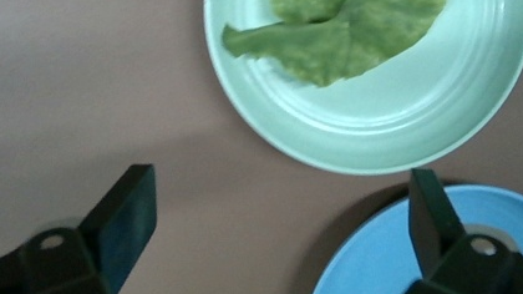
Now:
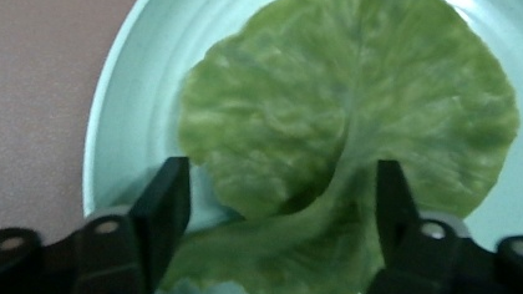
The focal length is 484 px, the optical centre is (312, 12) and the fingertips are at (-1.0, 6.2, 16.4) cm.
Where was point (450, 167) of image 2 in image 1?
[402, 21]
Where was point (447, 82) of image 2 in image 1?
out of view
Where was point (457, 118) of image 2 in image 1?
out of view
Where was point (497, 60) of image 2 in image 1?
out of view
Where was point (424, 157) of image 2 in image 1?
[389, 13]
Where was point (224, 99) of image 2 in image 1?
out of view
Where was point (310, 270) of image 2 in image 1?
[318, 57]
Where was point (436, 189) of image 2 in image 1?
[392, 32]
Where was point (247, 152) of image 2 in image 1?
out of view
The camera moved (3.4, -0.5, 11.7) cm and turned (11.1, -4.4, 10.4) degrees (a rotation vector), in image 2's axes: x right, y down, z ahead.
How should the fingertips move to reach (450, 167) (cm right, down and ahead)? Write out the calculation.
Match in image 1: (402, 21)
Lens distortion: small
Without the rotation = (402, 21) rotated by (-11.1, 4.4, -10.4) degrees = (452, 96)
Parallax in y = 96 - 167 = -71 px
Pixels from centre = 96 - 12 = 84 px
Depth = (focal length · move down - pixels from centre · move ahead) / parallax = (484 · (-0.5) - 84 · 11.7) / (-71) = (-242 - 982.8) / (-71) = -1224.8 / (-71) = 17.3 cm
Right of the camera = (x - centre x) · depth / focal length = (450 - 312) · 17.3 / 484 = 4.9 cm
Down from the camera = (y - centre y) · depth / focal length = (167 - 12) · 17.3 / 484 = 5.5 cm
Offset = (right, down, depth) - fingertips = (4.9, 5.5, 17.3) - (-1.0, 6.2, 16.4) = (5.9, -0.7, 0.9) cm
Between the fingers? no
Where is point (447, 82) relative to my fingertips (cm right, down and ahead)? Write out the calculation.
Match in image 1: out of view, so can't triangulate
Depth ≈ 17.3 cm
Right of the camera = (x - centre x) · depth / focal length = (447 - 312) · 17.3 / 484 = 4.8 cm
Down from the camera = (y - centre y) · depth / focal length = (82 - 12) · 17.3 / 484 = 2.5 cm
Offset = (right, down, depth) - fingertips = (4.8, 2.5, 17.3) - (-1.0, 6.2, 16.4) = (5.8, -3.7, 0.9) cm
Between the fingers? no
